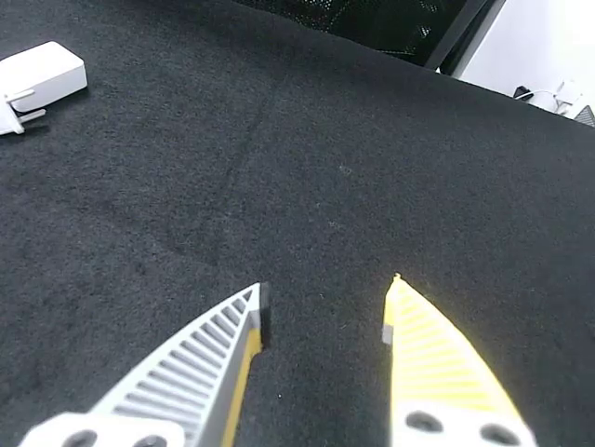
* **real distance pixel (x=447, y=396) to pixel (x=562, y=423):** 0.165 meters
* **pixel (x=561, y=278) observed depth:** 0.268 meters
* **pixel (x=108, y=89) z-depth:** 0.268 meters
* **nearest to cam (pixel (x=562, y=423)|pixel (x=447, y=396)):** pixel (x=447, y=396)
